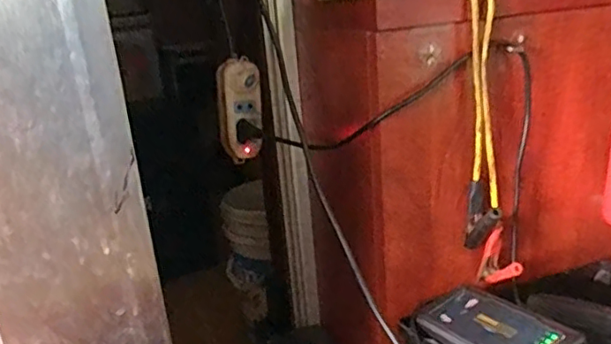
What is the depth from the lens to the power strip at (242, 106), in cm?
82.0
